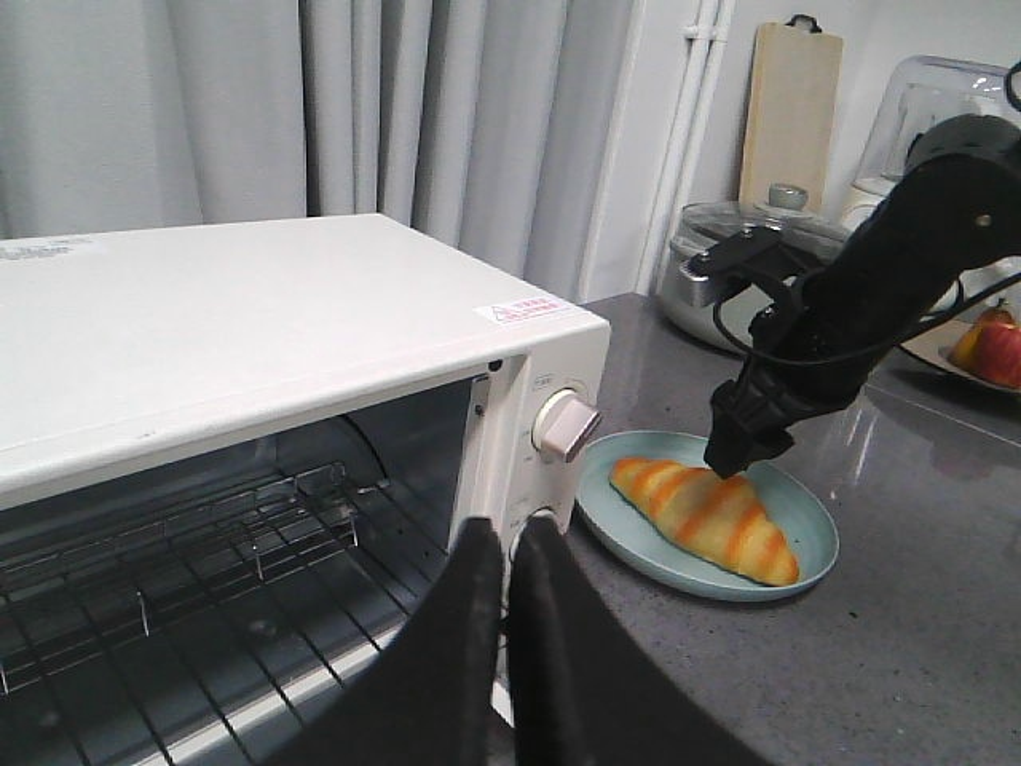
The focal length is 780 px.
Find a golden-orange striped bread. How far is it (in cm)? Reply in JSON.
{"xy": [707, 514], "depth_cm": 56.5}
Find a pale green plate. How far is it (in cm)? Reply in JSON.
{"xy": [795, 509], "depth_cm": 61.9}
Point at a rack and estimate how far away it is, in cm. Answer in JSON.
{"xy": [171, 634], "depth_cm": 39.9}
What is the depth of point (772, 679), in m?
0.47
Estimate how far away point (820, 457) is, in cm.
71.3
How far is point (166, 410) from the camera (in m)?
0.26
